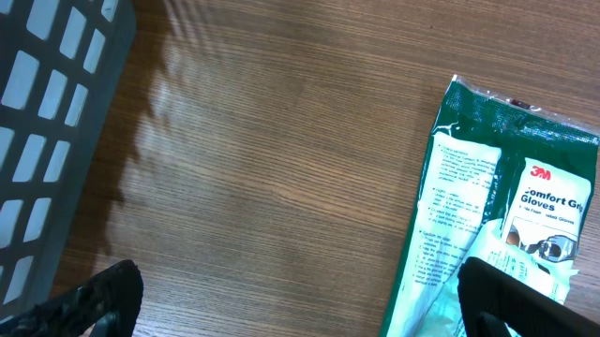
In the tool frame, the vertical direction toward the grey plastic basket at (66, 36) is up.
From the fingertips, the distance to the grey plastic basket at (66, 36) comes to 18.0cm.
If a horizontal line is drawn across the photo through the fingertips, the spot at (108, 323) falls below it.
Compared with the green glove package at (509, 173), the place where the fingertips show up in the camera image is lower.
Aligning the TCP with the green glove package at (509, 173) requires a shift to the right.
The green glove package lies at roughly 23.1cm from the camera.
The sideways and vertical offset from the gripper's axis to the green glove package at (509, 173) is 16.0cm right and 3.3cm down.
